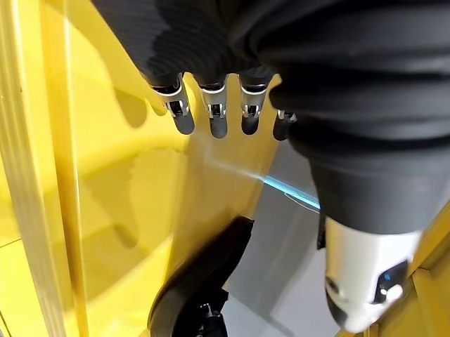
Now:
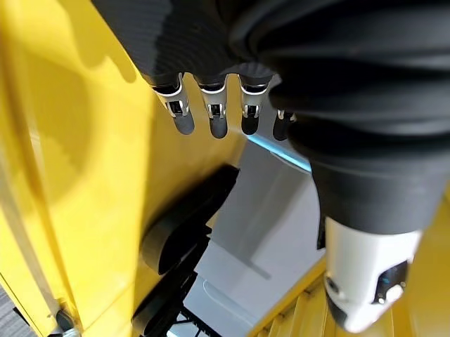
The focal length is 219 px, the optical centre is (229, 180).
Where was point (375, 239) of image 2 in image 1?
on the gripper
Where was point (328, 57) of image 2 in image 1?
on the gripper
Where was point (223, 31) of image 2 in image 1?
on the gripper
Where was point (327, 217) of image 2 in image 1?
on the gripper
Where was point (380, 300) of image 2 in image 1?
on the gripper
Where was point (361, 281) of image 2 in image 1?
on the gripper
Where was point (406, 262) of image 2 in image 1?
on the gripper
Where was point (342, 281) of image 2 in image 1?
on the gripper
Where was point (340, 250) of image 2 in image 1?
on the gripper
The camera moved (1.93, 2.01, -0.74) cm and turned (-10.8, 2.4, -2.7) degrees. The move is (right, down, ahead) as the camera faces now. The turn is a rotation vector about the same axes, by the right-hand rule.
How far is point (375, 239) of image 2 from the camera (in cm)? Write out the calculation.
Match in image 1: it moves with the camera, so can't triangulate
Depth by eye ≈ 6.0 cm
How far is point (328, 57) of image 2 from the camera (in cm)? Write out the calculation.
Match in image 1: it moves with the camera, so can't triangulate
Depth by eye ≈ 4.7 cm
